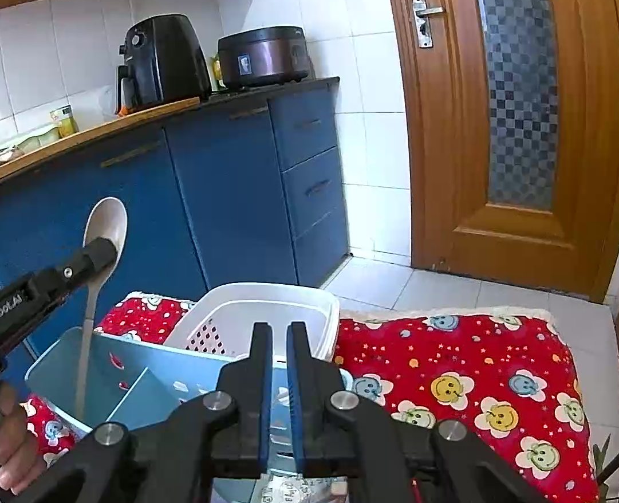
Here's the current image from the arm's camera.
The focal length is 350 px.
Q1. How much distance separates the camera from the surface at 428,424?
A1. The depth of the surface at 428,424 is 256 millimeters.

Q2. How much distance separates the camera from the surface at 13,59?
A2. The depth of the surface at 13,59 is 653 millimeters.

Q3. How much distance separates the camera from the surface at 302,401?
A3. The depth of the surface at 302,401 is 82 millimeters.

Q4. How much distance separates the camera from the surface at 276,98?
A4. The depth of the surface at 276,98 is 987 millimeters.

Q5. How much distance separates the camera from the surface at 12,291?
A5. The depth of the surface at 12,291 is 119 millimeters.

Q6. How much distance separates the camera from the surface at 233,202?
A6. The depth of the surface at 233,202 is 920 millimeters.

